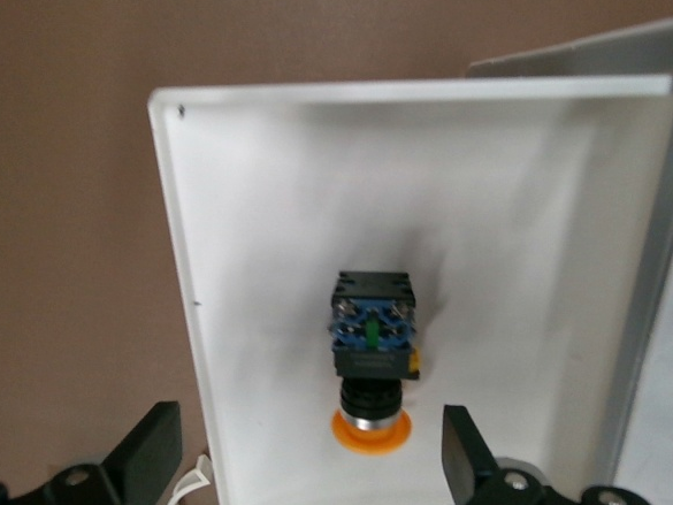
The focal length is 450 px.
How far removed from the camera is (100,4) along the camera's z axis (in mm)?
362

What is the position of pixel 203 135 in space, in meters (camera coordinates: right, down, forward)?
(-0.056, -0.050, 0.189)

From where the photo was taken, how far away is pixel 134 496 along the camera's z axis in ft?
0.385

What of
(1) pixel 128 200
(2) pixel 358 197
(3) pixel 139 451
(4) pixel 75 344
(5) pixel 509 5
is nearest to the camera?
(3) pixel 139 451

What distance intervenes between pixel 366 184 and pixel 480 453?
0.376 ft

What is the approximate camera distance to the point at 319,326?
22.2 cm

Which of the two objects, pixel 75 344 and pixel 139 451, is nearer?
pixel 139 451

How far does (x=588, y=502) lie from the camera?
9.5 centimetres

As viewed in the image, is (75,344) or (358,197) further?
(75,344)

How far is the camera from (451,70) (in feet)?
1.203

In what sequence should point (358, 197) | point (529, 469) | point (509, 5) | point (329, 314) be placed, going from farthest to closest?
point (509, 5)
point (529, 469)
point (329, 314)
point (358, 197)

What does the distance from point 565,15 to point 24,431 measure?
71.3 cm

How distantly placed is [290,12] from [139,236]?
24.8 centimetres

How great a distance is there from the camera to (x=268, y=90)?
17.2 centimetres

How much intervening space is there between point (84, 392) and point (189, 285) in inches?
15.58

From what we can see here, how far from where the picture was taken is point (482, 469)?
0.370ft

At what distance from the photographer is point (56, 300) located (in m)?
0.467

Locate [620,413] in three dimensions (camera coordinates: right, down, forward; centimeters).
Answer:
(9.2, 5.2, 14.1)

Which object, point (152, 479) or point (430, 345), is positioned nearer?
point (152, 479)

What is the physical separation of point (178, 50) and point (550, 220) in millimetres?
329

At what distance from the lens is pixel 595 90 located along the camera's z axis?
0.132 metres

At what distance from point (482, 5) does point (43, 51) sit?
14.44 inches

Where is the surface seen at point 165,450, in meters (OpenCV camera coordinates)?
(-0.053, 0.061, 0.138)
